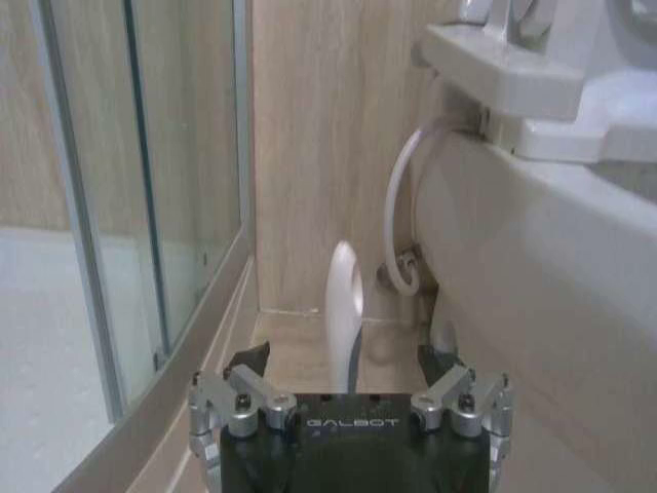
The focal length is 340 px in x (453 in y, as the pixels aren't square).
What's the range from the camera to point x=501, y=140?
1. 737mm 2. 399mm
2
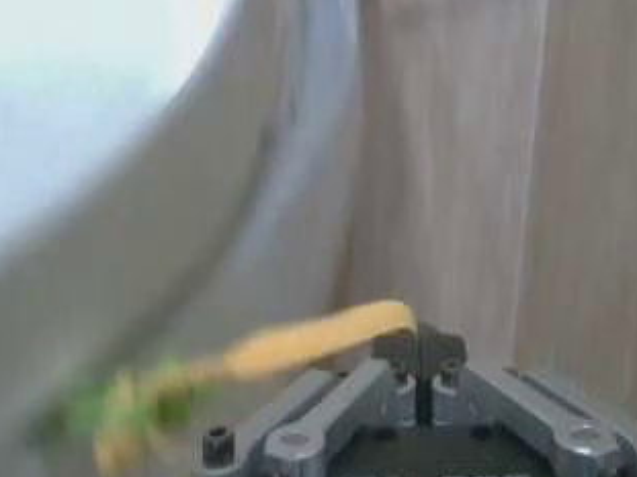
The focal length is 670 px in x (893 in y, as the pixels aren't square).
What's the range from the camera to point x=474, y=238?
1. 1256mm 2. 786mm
2
